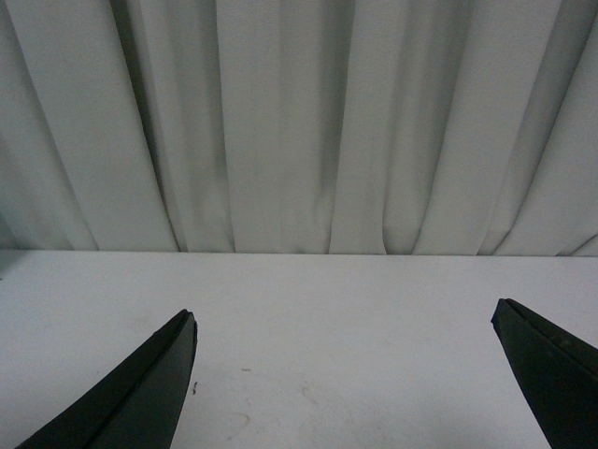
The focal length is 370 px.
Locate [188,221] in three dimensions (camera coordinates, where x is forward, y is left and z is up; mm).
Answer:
(539, 161, 11)

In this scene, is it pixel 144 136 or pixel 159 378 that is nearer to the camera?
pixel 159 378

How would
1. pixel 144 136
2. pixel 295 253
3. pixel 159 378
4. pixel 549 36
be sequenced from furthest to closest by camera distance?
pixel 295 253, pixel 144 136, pixel 549 36, pixel 159 378

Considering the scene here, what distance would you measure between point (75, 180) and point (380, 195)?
41.4 centimetres

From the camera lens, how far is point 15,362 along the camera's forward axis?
406 mm

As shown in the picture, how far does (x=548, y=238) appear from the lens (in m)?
0.550

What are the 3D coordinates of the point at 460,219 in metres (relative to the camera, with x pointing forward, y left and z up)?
(0.522, -0.226, 0.014)

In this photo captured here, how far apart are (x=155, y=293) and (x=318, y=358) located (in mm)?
241

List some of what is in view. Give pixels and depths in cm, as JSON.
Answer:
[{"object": "curtain", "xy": [279, 123], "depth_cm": 44.3}]

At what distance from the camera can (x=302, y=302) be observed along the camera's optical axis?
1.610 ft

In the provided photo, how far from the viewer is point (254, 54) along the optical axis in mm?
392

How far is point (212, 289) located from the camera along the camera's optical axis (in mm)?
510

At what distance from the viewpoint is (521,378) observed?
0.088 m

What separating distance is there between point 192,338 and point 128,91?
422 millimetres

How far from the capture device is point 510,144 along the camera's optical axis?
0.439 meters

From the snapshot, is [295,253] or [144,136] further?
[295,253]

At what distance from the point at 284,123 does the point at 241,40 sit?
0.333 feet

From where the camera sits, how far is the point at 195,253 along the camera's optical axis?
22.97 inches
